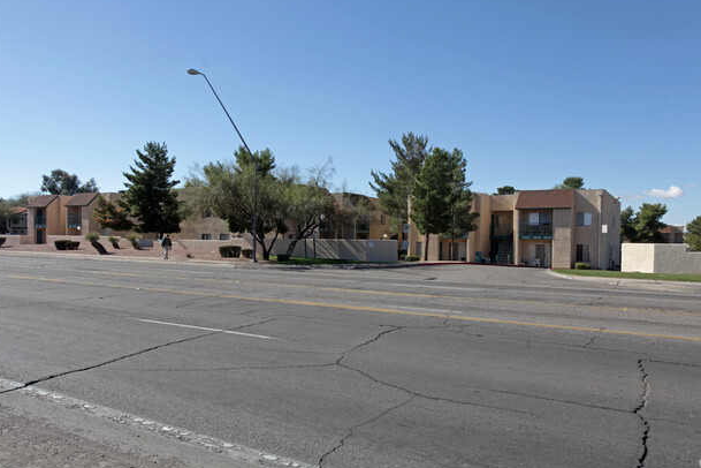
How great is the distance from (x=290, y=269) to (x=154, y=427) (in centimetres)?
2394

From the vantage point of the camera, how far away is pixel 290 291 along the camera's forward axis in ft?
50.5

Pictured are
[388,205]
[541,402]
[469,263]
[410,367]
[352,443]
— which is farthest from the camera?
[388,205]

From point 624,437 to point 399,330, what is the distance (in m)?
4.94

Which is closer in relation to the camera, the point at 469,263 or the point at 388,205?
the point at 469,263

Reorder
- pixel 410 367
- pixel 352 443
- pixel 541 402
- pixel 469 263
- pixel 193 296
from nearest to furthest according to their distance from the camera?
pixel 352 443
pixel 541 402
pixel 410 367
pixel 193 296
pixel 469 263

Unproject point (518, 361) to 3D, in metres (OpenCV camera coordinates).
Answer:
(2.43, 1.84, 6.90)

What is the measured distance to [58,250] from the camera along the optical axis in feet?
143

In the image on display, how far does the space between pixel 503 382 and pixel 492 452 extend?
1972mm

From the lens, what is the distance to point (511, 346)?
7.79m

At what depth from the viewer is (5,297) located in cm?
1319

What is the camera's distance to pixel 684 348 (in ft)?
25.0

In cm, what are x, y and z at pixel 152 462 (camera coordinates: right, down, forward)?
(-162, 187, 396)

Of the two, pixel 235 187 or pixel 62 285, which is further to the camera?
pixel 235 187

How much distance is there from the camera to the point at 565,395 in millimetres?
5461

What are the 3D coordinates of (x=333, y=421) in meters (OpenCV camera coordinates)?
(-0.17, 1.87, 4.78)

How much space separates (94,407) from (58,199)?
2884 inches

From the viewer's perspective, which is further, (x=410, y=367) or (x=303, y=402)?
(x=410, y=367)

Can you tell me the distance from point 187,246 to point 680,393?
41226 mm

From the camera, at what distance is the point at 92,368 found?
261 inches

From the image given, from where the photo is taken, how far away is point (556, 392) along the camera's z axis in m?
5.57

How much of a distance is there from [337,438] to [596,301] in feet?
38.5

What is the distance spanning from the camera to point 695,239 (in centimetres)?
3977
